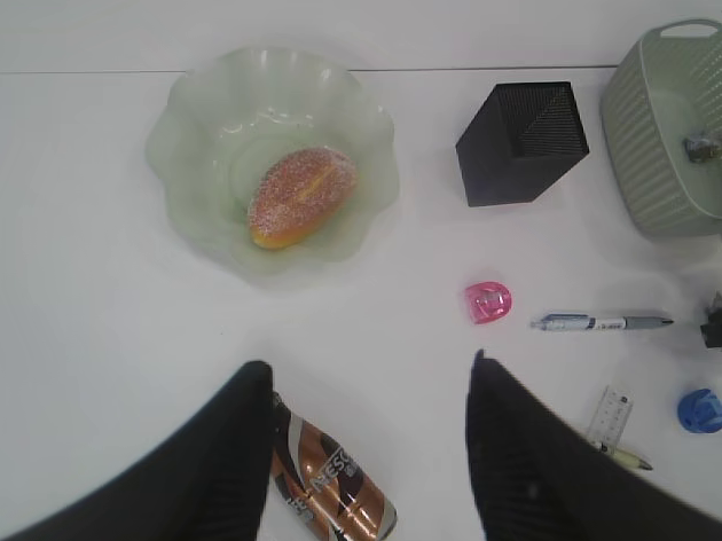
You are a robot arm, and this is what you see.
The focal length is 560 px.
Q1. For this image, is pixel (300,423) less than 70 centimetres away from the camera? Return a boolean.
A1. true

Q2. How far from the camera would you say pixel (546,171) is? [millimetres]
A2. ~500 millimetres

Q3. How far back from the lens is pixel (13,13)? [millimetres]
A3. ~540 millimetres

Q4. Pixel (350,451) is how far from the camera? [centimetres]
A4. ~48.3 centimetres

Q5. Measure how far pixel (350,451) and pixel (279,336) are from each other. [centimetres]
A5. ~11.5 centimetres

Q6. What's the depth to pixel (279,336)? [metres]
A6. ~0.500 metres

